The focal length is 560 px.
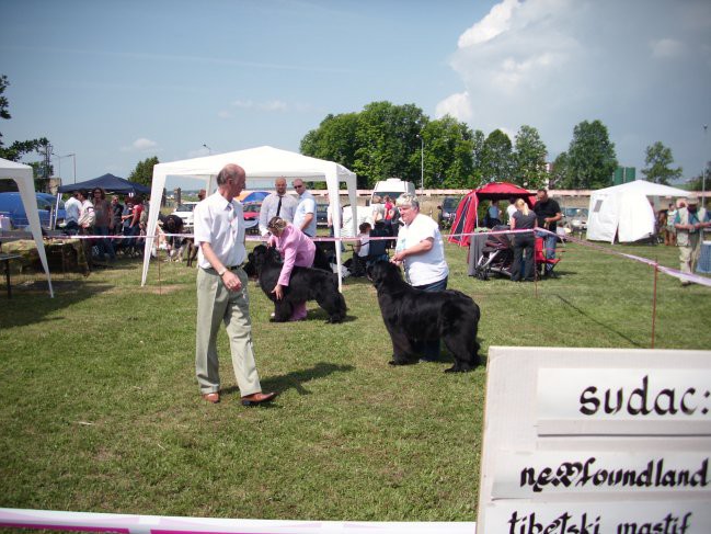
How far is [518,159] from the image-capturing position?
7933cm

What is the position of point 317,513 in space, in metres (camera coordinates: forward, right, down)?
(2.95, -0.20, 1.30)

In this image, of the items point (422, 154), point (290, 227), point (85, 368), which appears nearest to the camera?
point (85, 368)

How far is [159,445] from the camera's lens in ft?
12.4

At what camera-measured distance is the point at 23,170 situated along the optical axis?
8269 millimetres

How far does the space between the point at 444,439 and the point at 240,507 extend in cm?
151

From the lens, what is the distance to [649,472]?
5.33 ft

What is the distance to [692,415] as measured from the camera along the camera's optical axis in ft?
5.31

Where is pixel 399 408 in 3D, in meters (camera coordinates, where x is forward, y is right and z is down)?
(4.46, 0.35, 1.13)

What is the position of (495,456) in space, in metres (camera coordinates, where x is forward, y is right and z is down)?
(1.60, 0.40, 0.54)

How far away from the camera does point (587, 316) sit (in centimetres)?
820

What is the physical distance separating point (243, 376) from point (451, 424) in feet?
5.33

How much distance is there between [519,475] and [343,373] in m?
3.81

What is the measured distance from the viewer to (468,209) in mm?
16659

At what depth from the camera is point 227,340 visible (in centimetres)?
655

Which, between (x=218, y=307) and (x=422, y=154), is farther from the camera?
(x=422, y=154)

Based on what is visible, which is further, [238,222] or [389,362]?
[389,362]

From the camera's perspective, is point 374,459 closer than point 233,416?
Yes

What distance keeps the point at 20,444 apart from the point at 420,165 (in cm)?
6765

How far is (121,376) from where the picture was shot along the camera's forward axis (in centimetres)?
524

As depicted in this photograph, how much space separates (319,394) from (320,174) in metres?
6.94

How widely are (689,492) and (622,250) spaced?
2131 cm

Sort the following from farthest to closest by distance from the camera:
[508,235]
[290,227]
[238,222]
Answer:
[508,235], [290,227], [238,222]
